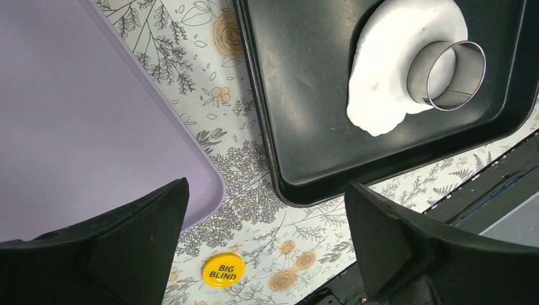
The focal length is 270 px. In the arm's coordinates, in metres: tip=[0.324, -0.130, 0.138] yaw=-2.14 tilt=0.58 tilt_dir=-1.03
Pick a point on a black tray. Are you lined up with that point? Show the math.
Black tray: at (300, 33)
Spot straight below the gripper: (231, 130)
Error right in the picture ≈ 0.065 m
Error up in the picture ≈ 0.088 m
Picture right, in the arm's axes = (cos(yaw), sin(yaw)) = (cos(-2.14), sin(-2.14)) = (-0.539, -0.842)
Picture up, in the arm's axes = (-sin(yaw), cos(yaw)) = (0.842, -0.539)
Move = error right × picture right + error up × picture up = 0.065 × (-0.539, -0.842) + 0.088 × (0.842, -0.539) = (0.039, -0.102) m
New position = tip + move = (0.324, -0.130) + (0.039, -0.102) = (0.363, -0.232) m
Length of the move = √(0.039² + (-0.102)²) = 0.109 m
Lined up (within 0.02 m)? 0.109 ≥ 0.02, so no
